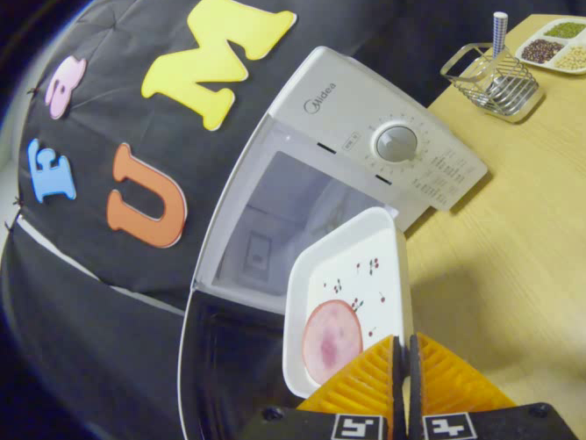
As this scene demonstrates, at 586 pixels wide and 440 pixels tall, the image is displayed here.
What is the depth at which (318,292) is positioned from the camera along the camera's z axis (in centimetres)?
26.4

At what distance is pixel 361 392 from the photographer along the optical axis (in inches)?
3.41

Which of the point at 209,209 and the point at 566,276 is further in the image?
the point at 209,209

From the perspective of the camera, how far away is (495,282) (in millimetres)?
208

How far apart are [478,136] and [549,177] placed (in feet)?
0.49

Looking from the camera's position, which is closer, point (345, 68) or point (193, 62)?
point (345, 68)

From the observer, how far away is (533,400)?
114mm

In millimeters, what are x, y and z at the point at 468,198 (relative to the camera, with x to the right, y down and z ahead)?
(208, -32, 287)

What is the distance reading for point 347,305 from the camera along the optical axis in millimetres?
210

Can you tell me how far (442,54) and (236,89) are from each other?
48.0cm

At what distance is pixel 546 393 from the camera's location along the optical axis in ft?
0.35

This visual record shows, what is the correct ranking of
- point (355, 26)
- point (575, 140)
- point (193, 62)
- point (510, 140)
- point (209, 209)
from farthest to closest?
1. point (209, 209)
2. point (193, 62)
3. point (355, 26)
4. point (510, 140)
5. point (575, 140)

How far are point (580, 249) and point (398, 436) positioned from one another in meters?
0.22

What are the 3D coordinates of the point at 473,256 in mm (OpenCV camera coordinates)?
(187, 45, 247)

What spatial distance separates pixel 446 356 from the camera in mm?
96

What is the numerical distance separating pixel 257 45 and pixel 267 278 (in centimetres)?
55.6

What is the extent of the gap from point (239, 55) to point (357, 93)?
19.03 inches

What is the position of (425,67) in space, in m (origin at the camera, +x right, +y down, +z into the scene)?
(0.259, -0.402, 0.494)

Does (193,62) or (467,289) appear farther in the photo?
(193,62)

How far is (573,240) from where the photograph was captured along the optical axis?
0.14 meters

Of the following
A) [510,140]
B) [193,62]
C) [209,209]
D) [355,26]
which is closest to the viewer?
[510,140]

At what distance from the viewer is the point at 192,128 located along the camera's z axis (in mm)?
646

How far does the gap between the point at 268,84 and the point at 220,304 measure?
0.52 meters
